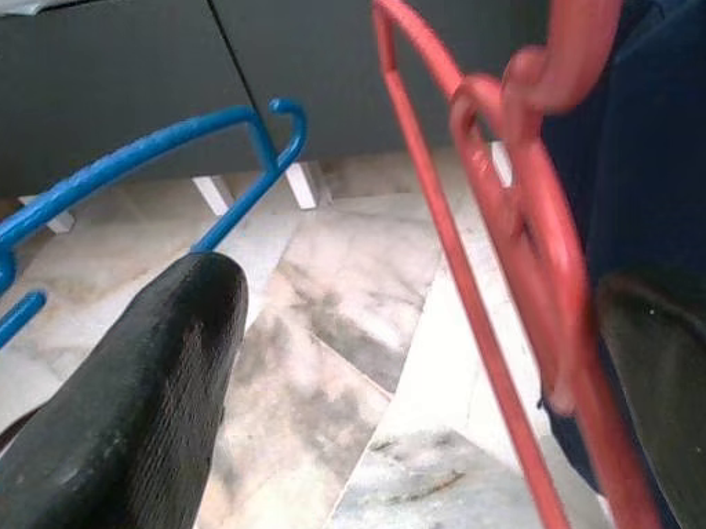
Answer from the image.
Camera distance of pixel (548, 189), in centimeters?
10.6 cm.

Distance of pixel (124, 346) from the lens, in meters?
0.069 m.

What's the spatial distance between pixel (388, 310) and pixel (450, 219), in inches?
30.5 in.

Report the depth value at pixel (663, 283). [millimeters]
84 mm.

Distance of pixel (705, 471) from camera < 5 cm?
No.

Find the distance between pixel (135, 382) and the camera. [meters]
0.064 m.

